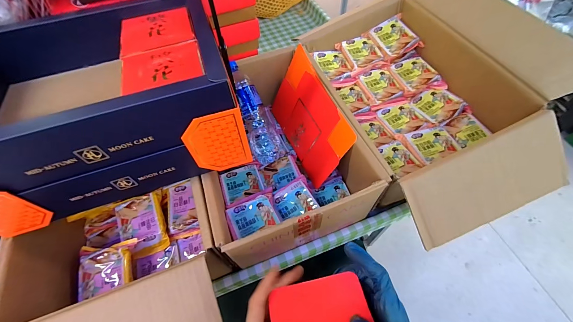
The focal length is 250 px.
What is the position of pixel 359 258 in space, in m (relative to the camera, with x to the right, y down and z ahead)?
(0.083, 0.111, 0.283)

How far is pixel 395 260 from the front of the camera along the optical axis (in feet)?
3.490

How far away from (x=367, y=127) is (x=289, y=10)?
730 millimetres

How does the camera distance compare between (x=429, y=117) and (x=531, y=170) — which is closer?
(x=531, y=170)

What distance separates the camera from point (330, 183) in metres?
0.542

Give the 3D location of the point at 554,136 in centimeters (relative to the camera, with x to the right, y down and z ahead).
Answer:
(41.2, -3.8, 38.4)

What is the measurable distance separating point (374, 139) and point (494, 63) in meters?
0.244

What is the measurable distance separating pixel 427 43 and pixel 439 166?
34.6 cm

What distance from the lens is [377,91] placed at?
1.937 feet

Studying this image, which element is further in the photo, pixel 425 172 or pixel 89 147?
pixel 425 172

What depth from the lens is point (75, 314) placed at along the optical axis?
0.977 feet

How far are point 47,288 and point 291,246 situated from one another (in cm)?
39.9

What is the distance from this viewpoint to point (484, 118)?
0.502m

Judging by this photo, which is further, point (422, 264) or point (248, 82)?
point (422, 264)

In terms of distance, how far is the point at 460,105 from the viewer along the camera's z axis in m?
0.539

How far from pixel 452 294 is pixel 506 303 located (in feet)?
0.639

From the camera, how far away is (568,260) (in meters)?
1.038

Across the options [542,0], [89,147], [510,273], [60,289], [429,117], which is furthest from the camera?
[542,0]

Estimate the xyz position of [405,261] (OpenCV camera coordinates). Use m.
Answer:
(0.503, 0.427, 1.055)

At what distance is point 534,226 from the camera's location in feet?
3.716

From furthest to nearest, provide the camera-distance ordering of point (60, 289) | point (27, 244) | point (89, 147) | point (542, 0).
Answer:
1. point (542, 0)
2. point (60, 289)
3. point (27, 244)
4. point (89, 147)

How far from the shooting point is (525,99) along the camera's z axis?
1.347 feet

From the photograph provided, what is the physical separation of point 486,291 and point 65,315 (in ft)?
4.280
